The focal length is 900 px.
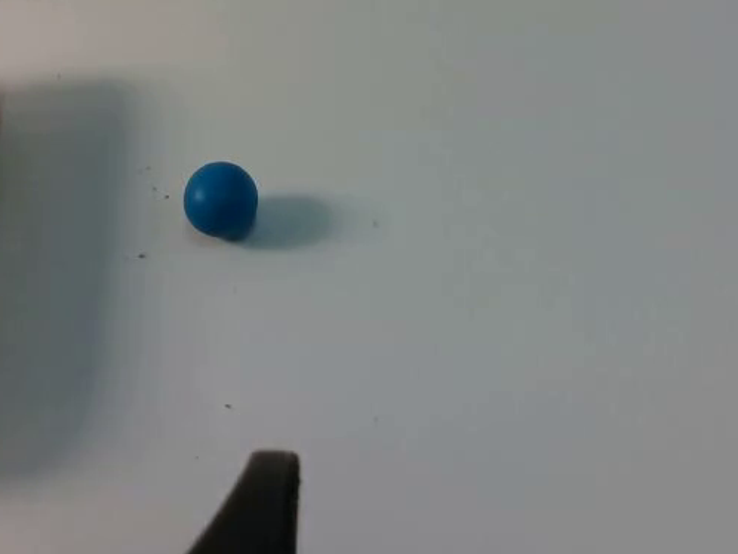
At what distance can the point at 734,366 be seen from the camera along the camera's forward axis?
1.408 ft

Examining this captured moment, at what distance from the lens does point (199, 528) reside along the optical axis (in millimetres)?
394

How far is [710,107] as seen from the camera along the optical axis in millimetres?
550

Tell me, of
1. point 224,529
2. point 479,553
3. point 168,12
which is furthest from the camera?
point 168,12

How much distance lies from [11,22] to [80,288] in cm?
28.6

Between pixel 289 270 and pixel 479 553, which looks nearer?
pixel 479 553

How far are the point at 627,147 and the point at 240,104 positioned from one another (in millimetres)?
242

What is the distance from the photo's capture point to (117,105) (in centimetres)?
59.5

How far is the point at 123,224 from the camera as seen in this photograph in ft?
1.713

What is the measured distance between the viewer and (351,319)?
18.27 inches

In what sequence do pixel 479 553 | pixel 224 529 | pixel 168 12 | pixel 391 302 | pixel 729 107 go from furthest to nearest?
pixel 168 12 > pixel 729 107 > pixel 391 302 > pixel 479 553 > pixel 224 529

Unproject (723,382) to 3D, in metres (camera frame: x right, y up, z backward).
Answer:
(0.162, -0.049, -0.424)

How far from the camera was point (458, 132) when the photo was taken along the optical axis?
0.552 meters

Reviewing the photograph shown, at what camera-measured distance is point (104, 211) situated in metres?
0.530

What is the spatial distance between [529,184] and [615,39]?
149mm

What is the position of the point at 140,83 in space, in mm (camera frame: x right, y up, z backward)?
(-155, 131, -609)

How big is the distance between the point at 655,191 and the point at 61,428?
33.7 centimetres

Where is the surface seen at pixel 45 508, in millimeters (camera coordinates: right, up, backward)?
(-146, -105, -406)

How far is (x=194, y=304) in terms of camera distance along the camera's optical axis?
0.478 meters

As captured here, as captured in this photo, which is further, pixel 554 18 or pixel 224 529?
pixel 554 18

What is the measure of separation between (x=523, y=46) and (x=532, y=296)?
21.4 cm

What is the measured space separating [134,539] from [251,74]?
13.05 inches

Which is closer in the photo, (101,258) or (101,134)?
(101,258)
